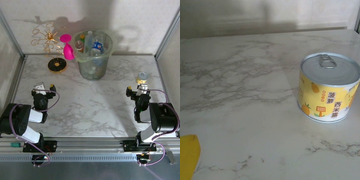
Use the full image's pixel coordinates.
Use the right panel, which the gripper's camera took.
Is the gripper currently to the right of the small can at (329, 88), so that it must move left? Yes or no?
No.
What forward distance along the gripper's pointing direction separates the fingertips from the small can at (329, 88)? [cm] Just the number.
9.0
